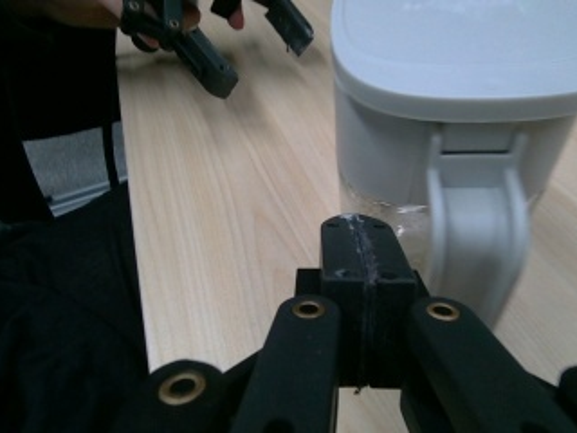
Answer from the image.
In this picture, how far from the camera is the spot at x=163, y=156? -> 27.2 cm.
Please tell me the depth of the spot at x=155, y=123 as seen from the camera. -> 29.9 cm.
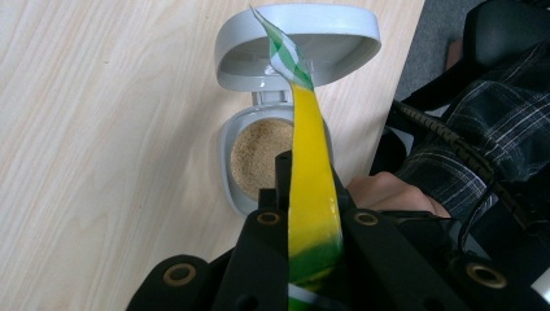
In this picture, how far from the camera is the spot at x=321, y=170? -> 8.3 cm.
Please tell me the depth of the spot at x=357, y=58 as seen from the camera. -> 13.8 cm.
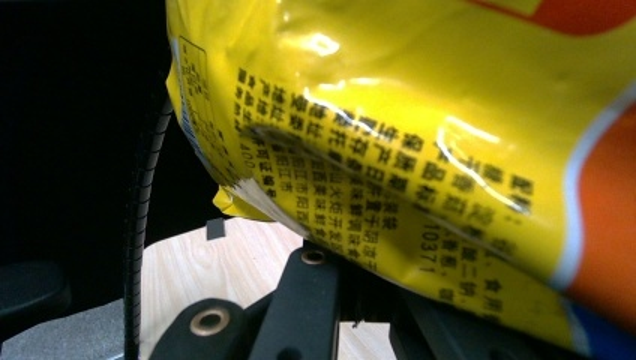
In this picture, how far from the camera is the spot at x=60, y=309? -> 26.3 cm.
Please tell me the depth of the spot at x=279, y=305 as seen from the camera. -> 6.1 cm.
